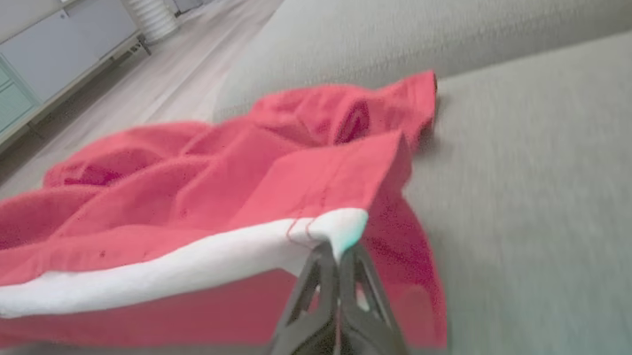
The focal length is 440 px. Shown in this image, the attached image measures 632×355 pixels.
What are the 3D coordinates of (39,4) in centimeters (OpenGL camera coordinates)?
(-169.4, 105.5, -281.4)

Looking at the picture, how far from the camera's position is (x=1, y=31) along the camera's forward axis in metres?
2.572

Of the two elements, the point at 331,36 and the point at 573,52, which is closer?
the point at 573,52

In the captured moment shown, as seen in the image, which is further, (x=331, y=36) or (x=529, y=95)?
(x=331, y=36)

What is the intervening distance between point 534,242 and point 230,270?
11.1 centimetres

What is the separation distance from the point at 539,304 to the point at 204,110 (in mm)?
1695

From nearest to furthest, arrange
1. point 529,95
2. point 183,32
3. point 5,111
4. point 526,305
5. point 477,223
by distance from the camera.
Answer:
point 526,305 → point 477,223 → point 529,95 → point 5,111 → point 183,32

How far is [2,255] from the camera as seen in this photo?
230mm

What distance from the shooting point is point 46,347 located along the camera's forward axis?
0.241m

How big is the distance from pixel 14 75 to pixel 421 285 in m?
2.629

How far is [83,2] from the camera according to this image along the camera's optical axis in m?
2.712

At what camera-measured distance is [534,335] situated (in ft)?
0.429

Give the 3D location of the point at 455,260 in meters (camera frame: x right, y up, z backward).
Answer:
(0.055, -0.033, -0.167)

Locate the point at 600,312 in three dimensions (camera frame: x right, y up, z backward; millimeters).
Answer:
(89, -42, -128)

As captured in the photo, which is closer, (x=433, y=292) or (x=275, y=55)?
(x=433, y=292)

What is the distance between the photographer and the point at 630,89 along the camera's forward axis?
0.212 meters

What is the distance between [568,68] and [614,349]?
18.9cm

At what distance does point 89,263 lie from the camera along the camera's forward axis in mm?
184

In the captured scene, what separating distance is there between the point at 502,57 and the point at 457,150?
0.906 ft

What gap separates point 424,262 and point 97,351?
0.576ft

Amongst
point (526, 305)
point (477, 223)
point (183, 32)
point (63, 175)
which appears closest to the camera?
point (526, 305)

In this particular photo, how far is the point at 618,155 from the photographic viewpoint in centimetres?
17.7

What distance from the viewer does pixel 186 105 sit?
186.8 centimetres
